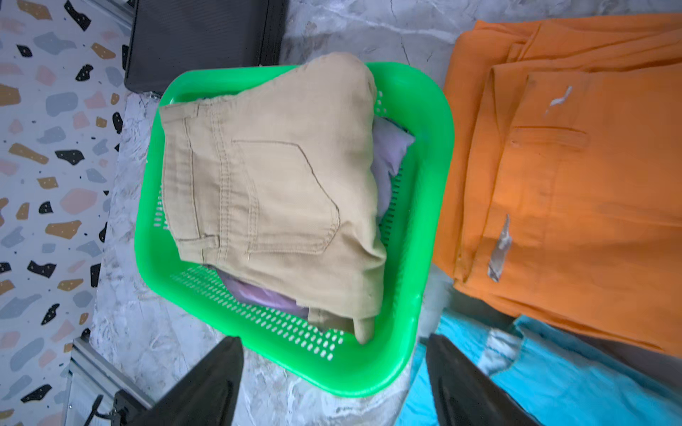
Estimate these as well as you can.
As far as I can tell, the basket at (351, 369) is 20.1 cm from the camera.
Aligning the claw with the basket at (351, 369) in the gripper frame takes 1.2 cm right and 11.2 cm down.
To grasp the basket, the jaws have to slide right.
